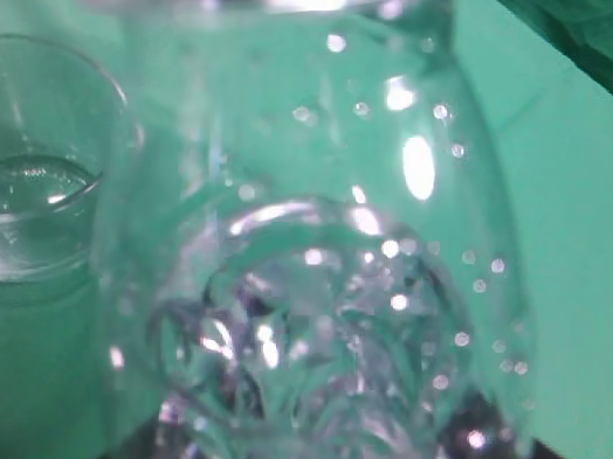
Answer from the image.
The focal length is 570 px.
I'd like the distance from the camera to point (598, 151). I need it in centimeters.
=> 40.4 centimeters
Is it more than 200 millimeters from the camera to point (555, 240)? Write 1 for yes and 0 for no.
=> 1
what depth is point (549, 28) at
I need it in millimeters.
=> 454 millimeters
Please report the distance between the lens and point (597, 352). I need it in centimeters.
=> 32.2 centimeters
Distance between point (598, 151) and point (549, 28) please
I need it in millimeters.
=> 119 millimeters
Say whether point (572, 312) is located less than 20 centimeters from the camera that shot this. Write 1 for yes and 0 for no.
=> 0
